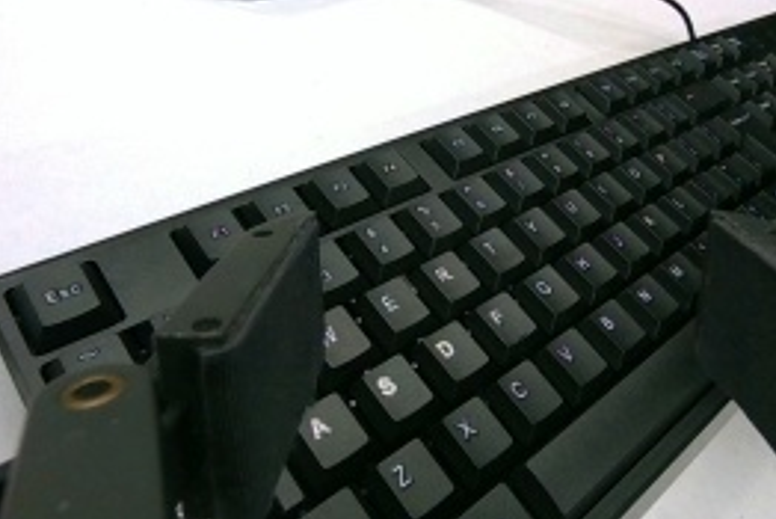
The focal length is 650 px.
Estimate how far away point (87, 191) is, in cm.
19.2
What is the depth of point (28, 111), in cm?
20.8
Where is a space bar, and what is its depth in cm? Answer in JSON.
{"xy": [579, 467], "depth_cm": 15.4}
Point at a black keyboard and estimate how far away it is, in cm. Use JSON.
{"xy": [516, 392], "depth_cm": 16.1}
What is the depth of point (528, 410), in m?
0.159
